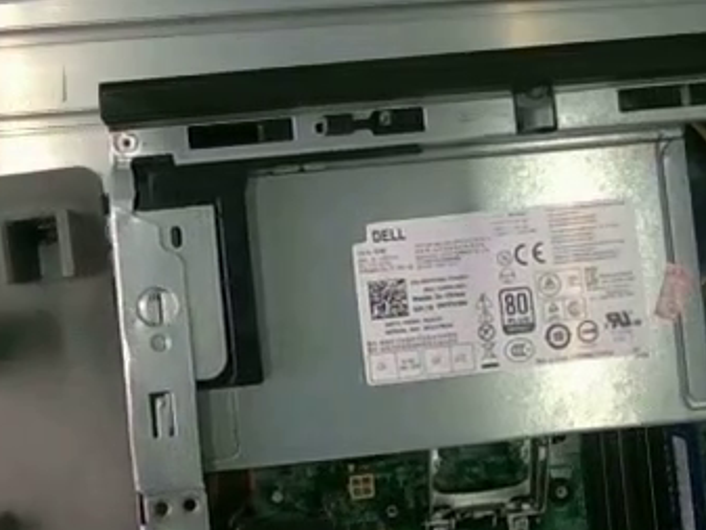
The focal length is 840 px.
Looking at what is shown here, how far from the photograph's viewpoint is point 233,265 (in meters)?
0.207

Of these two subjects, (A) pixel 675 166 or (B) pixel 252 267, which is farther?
(A) pixel 675 166

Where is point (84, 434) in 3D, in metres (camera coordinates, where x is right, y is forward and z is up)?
(-0.119, 0.357, -0.075)

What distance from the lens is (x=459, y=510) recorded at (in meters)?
0.368

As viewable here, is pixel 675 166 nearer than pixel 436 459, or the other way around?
pixel 675 166

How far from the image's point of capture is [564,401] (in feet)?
0.764

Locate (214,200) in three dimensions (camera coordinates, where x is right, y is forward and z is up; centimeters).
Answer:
(-3.5, 20.6, 1.6)

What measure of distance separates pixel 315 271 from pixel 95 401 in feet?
0.598

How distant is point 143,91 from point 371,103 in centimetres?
5.8

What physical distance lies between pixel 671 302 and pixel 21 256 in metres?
0.237

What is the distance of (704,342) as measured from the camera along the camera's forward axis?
24.0 cm

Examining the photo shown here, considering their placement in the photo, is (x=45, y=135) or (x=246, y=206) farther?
(x=45, y=135)

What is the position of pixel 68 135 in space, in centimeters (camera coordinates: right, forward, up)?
(-13.0, 36.4, 5.9)

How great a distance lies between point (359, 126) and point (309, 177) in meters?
0.019

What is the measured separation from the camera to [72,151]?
363mm

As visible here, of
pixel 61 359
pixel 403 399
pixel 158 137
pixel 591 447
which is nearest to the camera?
pixel 158 137

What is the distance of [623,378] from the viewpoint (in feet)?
0.773

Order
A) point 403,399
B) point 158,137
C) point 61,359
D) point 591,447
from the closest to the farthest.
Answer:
point 158,137, point 403,399, point 61,359, point 591,447

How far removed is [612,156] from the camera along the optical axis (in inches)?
9.24

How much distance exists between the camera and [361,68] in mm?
212

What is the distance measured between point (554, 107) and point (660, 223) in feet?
0.147

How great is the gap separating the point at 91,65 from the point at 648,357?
0.862 ft

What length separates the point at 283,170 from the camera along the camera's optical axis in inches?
8.53
